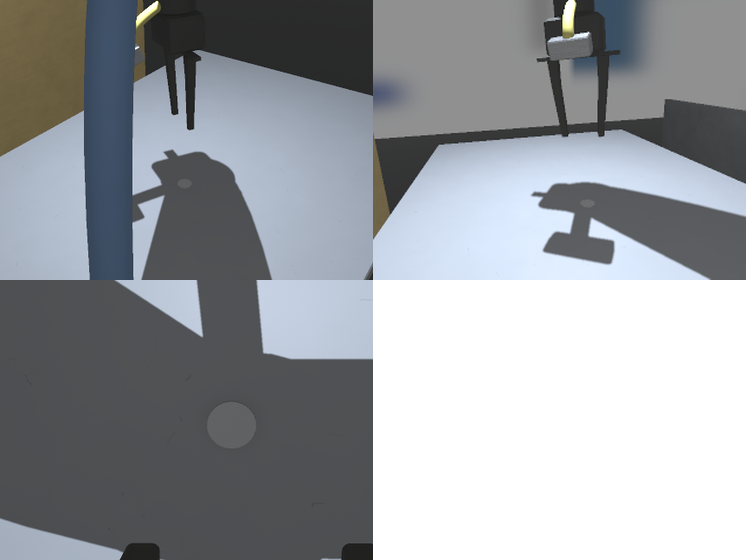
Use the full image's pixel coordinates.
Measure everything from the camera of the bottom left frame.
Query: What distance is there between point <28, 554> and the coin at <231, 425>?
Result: About 14.2 centimetres apart.
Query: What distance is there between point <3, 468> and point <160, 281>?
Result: About 13.1 centimetres apart.
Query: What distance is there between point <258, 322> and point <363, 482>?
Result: About 9.9 centimetres apart.
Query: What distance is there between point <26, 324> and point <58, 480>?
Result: About 8.4 centimetres apart.
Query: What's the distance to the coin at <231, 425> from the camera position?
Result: About 24.9 centimetres from the camera.
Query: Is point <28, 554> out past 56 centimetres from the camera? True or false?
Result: False
